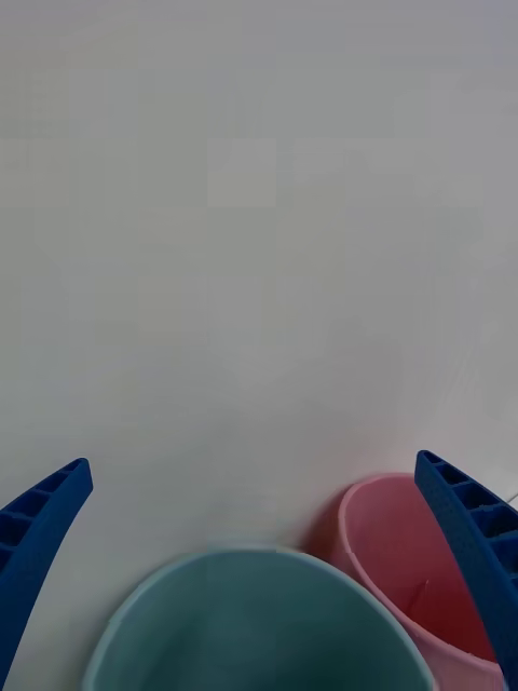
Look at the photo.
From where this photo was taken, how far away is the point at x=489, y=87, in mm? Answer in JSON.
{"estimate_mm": 266}
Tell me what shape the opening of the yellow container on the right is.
It's rounded, but the container is pink, not yellow.
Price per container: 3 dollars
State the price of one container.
3 dollars
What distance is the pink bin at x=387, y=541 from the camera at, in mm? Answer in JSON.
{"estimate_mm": 382}
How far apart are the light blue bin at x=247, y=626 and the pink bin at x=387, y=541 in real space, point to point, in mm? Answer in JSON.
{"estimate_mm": 165}
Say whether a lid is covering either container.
No, both are open.
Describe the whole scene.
Two open, rounded containers, one teal and one pink, sit side by side at the bottom of the view on a plain, pale surface. Two dark blue gripper fingers reach in from the left and right edges. The rest of the surface is mostly empty.
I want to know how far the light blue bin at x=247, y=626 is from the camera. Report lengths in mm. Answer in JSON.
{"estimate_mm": 274}
